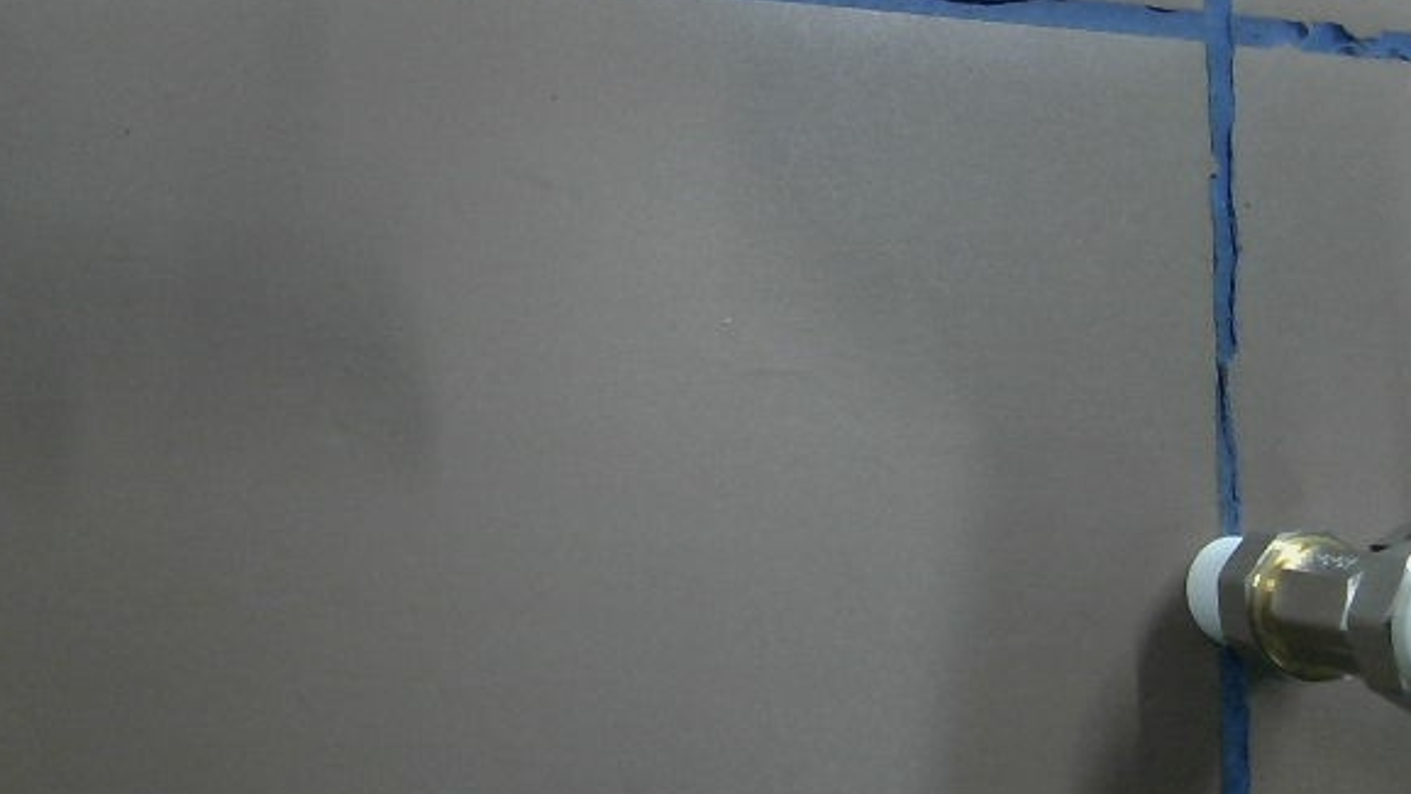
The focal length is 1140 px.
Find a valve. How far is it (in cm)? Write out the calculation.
Position in the image: (1314, 607)
Endpoints: (1301, 533), (1301, 680)
Apparent size = 680 - 533 = 147 px
True size: about 3.8 cm
Distance = focal length * true size / apparent size = 1140 * 3.8 / 147 = 29.5 cm
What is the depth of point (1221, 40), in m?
0.355
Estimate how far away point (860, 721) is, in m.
0.315
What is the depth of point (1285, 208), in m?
0.353
